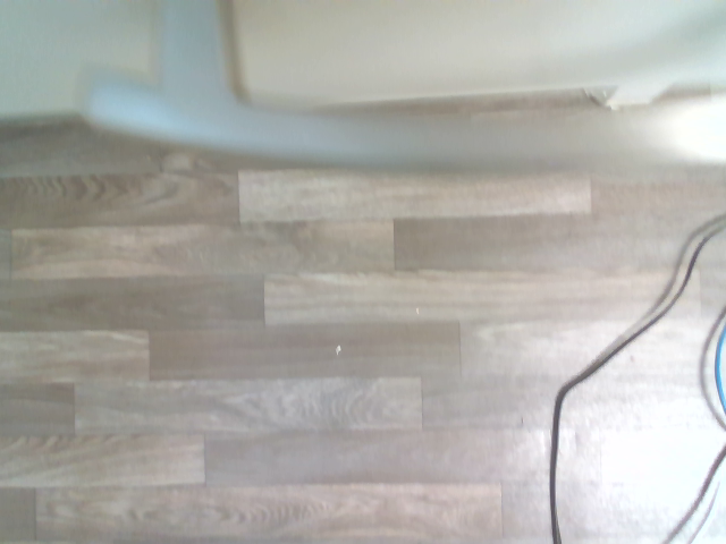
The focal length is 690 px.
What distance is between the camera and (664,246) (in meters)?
0.844

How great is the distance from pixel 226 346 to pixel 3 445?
31.2 cm

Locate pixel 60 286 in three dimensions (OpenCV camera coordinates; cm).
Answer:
(-38.6, 2.6, 88.1)

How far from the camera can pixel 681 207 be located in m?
0.843

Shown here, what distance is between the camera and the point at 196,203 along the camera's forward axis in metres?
0.872

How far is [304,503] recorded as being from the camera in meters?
0.861

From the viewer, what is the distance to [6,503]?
88.2 cm

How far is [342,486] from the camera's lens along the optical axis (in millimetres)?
859

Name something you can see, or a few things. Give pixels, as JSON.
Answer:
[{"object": "handle", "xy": [342, 129]}]

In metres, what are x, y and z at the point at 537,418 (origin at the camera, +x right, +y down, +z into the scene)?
(0.212, 0.188, 0.849)

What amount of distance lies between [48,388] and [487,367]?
1.818 feet

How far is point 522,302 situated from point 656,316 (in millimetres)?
161

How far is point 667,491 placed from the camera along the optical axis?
84.1 cm

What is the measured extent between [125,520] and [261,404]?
22.6cm

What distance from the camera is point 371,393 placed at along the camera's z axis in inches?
33.84
